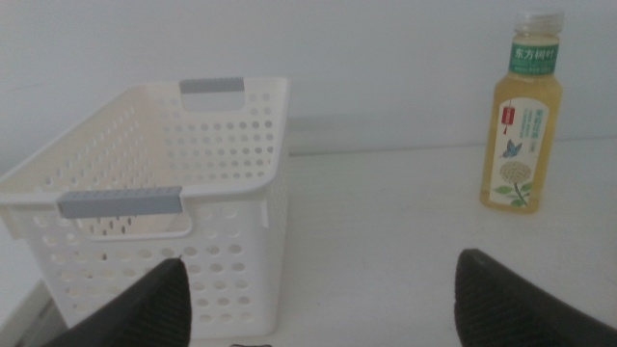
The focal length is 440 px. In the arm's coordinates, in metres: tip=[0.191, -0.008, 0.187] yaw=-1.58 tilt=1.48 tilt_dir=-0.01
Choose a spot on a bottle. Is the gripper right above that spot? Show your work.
Bottle: pixel (527, 91)
Spot straight below the gripper: below the picture
Offset right in the picture ≈ 0.201 m
Offset up in the picture ≈ 0.306 m
Picture right, in the arm's axes = (cos(yaw), sin(yaw)) = (cos(-1.58), sin(-1.58)) = (-0.009, -1.000)
Picture up, in the arm's axes = (-sin(yaw), cos(yaw)) = (1.000, -0.009)
Move = offset right × picture right + offset up × picture up = 0.201 × (-0.009, -1.000) + 0.306 × (1.000, -0.009) = (0.304, -0.204) m
Target = tip + move = (0.191, -0.008) + (0.304, -0.204) = (0.495, -0.212) m
Length of the move = √(0.304² + (-0.204)²) = 0.366 m
Lined up (within 0.02 m)? 0.366 ≥ 0.02, so no
